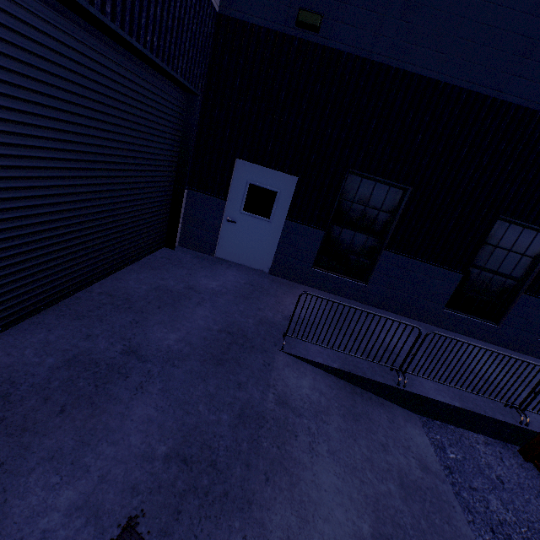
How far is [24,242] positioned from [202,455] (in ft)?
9.82

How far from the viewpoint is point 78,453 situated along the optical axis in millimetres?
2238

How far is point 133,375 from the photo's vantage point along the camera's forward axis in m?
3.07

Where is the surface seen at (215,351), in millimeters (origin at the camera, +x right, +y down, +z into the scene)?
(-772, 1154, 3828)

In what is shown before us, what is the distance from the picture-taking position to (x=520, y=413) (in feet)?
14.2

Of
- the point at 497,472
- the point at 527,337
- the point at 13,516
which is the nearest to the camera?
the point at 13,516

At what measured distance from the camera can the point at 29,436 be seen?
7.38 ft

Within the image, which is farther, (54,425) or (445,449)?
(445,449)

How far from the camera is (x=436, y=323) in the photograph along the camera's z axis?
702 cm

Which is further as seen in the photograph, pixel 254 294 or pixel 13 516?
pixel 254 294

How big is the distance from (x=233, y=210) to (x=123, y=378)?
183 inches

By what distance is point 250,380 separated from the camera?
350cm

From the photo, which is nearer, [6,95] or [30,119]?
[6,95]

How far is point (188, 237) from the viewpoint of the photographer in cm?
700

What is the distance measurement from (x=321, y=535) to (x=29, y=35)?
511 centimetres

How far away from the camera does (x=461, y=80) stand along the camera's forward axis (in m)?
5.29

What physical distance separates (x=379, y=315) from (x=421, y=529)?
2376 millimetres

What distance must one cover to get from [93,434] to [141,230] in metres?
3.92

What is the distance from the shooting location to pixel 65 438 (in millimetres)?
2312

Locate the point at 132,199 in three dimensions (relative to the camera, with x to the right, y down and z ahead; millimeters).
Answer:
(-2453, -1253, 4801)

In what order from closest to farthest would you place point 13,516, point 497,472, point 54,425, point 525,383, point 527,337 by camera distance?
point 13,516
point 54,425
point 497,472
point 525,383
point 527,337

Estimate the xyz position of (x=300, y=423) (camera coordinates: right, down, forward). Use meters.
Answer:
(0.37, 1.82, 3.21)

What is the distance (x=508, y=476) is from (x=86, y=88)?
7.49 meters
